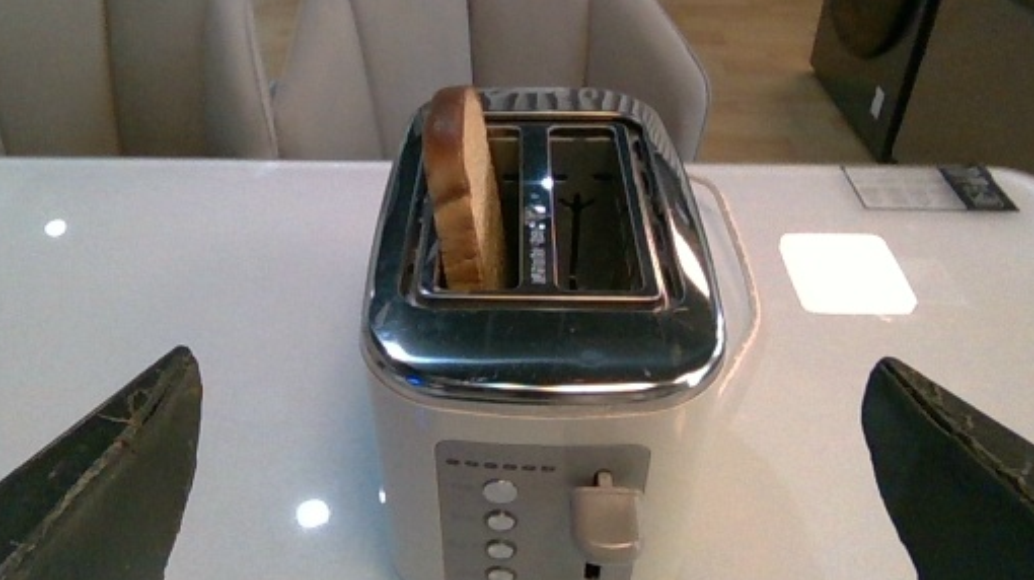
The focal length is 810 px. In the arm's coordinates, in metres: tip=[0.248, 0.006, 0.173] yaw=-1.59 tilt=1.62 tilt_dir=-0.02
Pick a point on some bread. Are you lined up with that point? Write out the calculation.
Bread: at (465, 191)
Going straight down, the gripper lands: below the image
Gap right in the image ≈ -0.010 m
Gap up in the image ≈ 0.243 m
Image right, in the arm's axes = (cos(yaw), sin(yaw)) = (cos(-1.59), sin(-1.59)) = (-0.019, -1.000)
Image up, in the arm's axes = (-sin(yaw), cos(yaw)) = (1.000, -0.019)
Move = gap right · image right + gap up · image up = -0.010 · (-0.019, -1.000) + 0.243 · (1.000, -0.019) = (0.243, 0.005) m
Goal = tip + move = (0.248, 0.006) + (0.243, 0.005) = (0.491, 0.011) m
Length of the move = √(0.243² + 0.005²) = 0.243 m
Lined up (within 0.02 m)? 0.243 ≥ 0.02, so no
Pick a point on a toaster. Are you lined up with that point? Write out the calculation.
Toaster: at (546, 416)
Going straight down, the gripper lands: below the image
Gap right in the image ≈ 0.019 m
Gap up in the image ≈ 0.155 m
Image right, in the arm's axes = (cos(yaw), sin(yaw)) = (cos(-1.59), sin(-1.59)) = (-0.019, -1.000)
Image up, in the arm's axes = (-sin(yaw), cos(yaw)) = (1.000, -0.019)
Move = gap right · image right + gap up · image up = 0.019 · (-0.019, -1.000) + 0.155 · (1.000, -0.019) = (0.155, -0.022) m
Goal = tip + move = (0.248, 0.006) + (0.155, -0.022) = (0.403, -0.016) m
Length of the move = √(0.155² + (-0.022)²) = 0.157 m
Lined up (within 0.02 m)? 0.157 ≥ 0.02, so no
